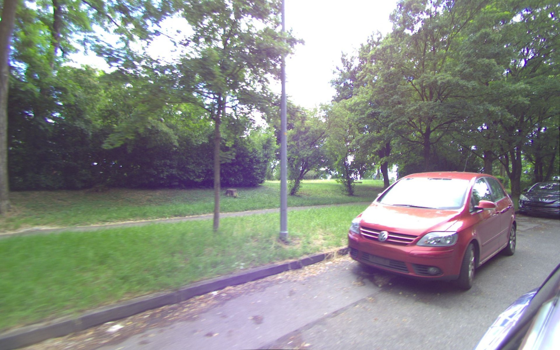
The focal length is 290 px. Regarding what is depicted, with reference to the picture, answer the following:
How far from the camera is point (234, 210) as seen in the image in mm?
11962

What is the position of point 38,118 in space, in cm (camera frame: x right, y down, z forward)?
(-835, -180, 1017)

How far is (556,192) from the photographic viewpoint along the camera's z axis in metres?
11.1

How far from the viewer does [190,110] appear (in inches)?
291

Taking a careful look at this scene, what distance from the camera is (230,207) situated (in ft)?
39.5

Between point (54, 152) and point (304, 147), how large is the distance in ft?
38.7

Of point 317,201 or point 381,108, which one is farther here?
point 317,201

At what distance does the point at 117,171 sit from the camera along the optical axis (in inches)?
516

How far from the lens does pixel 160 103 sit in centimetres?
610

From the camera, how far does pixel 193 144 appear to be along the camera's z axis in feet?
47.3

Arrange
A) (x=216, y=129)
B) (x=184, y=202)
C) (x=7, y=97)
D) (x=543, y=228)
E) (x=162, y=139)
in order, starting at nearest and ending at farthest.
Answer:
1. (x=216, y=129)
2. (x=543, y=228)
3. (x=7, y=97)
4. (x=184, y=202)
5. (x=162, y=139)

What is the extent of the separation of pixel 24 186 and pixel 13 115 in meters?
2.61

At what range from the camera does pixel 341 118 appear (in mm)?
15552

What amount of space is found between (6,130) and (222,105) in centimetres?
955

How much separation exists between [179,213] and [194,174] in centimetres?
491

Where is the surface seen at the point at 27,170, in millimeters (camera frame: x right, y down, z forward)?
(-9574, -31, 11154)

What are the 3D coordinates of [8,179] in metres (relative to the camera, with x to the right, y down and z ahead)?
(-9.85, 0.28, 10.66)

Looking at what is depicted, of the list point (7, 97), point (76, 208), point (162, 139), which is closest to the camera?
point (7, 97)

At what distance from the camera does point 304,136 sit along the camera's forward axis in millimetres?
17009

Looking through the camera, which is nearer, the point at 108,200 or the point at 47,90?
the point at 47,90

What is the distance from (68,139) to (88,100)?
1754 millimetres

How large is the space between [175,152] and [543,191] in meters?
16.0

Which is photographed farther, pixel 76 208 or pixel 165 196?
pixel 165 196
